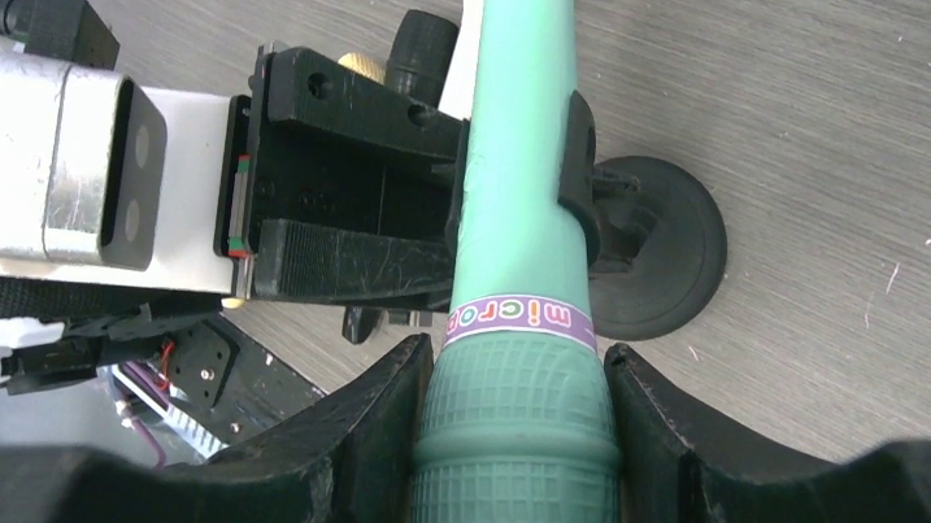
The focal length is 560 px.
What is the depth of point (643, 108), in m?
0.344
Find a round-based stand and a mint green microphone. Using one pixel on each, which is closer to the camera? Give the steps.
Round-based stand: pixel (648, 300), depth ≈ 34.0 cm
Mint green microphone: pixel (514, 521), depth ≈ 9.4 cm
Depths: 9.4 < 34.0
Answer: mint green microphone
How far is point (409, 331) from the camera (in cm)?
42.0
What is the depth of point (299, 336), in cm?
46.0
